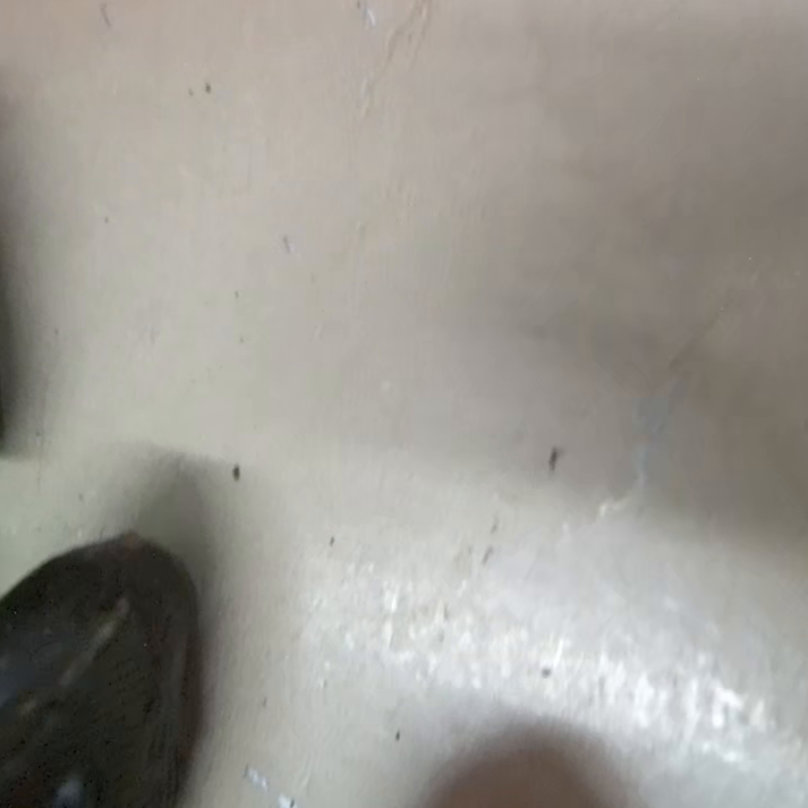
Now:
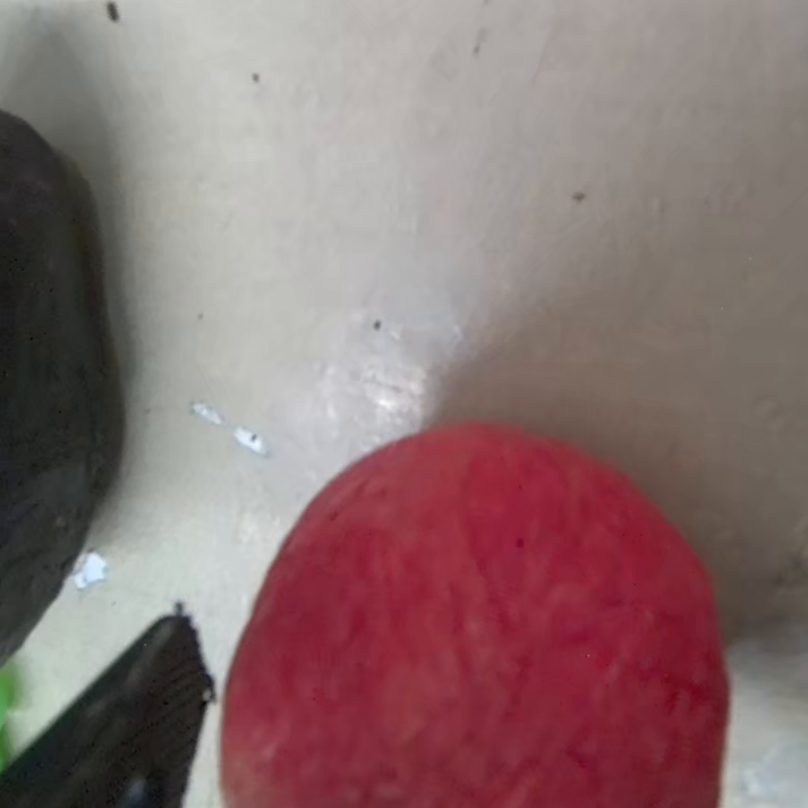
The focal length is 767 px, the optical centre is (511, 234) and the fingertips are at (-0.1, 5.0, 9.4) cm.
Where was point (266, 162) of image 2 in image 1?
[329, 601]
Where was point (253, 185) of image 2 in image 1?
[318, 614]
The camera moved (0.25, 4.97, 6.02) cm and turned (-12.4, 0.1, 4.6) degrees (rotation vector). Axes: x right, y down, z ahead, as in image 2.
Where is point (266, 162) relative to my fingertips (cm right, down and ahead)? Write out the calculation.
Same point in image 1: (329, 601)
Lens distortion: small, but non-square pixels can throw off triangulation
Estimated depth ≈ 11.6 cm
Right of the camera = (x - centre x) · depth / focal length = (266 - 511) · 11.6 / 767 = -3.7 cm
Down from the camera = (y - centre y) · depth / focal length = (162 - 234) · 11.6 / 767 = -1.1 cm
From the fingertips = (right, down, depth) - fingertips = (-3.7, -1.1, 11.6) - (-0.1, 5.0, 9.4) = (-3.6, -6.1, 2.2) cm
Between the fingers? no
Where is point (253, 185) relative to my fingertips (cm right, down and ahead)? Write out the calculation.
Same point in image 1: (318, 614)
Lens distortion: small, but non-square pixels can throw off triangulation
Estimated depth ≈ 11.7 cm
Right of the camera = (x - centre x) · depth / focal length = (253 - 511) · 11.7 / 767 = -3.9 cm
Down from the camera = (y - centre y) · depth / focal length = (185 - 234) · 11.7 / 767 = -0.7 cm
From the fingertips = (right, down, depth) - fingertips = (-3.9, -0.7, 11.7) - (-0.1, 5.0, 9.4) = (-3.8, -5.7, 2.3) cm
Between the fingers? no
